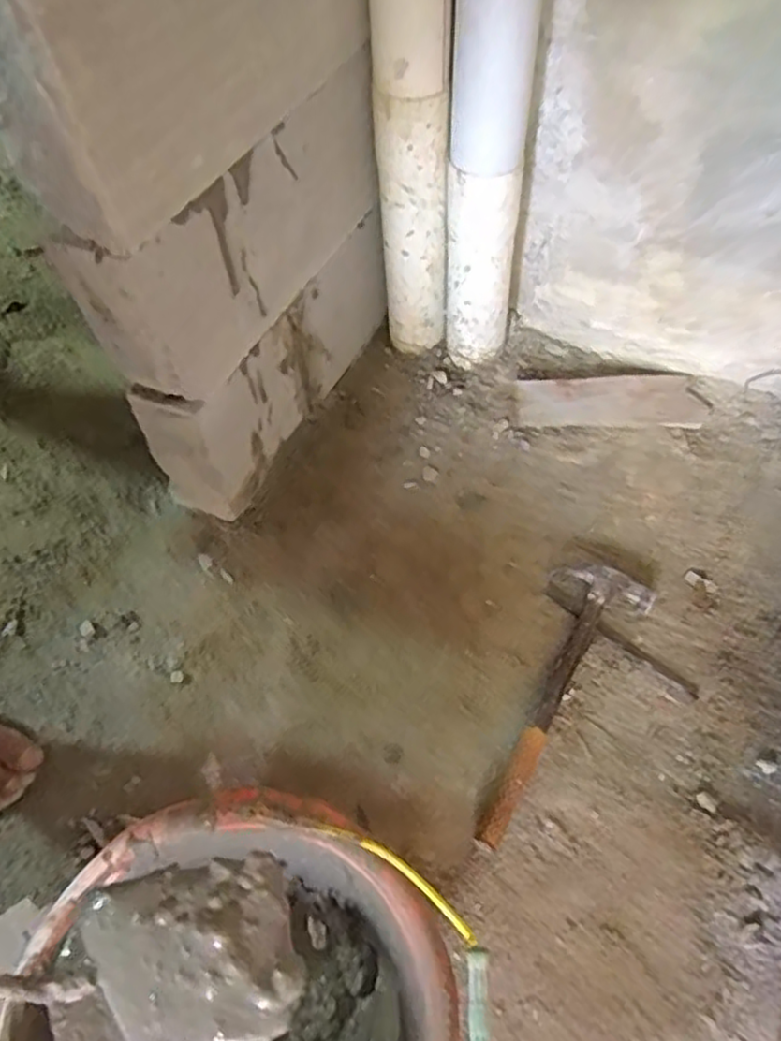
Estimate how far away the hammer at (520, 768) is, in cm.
74.5
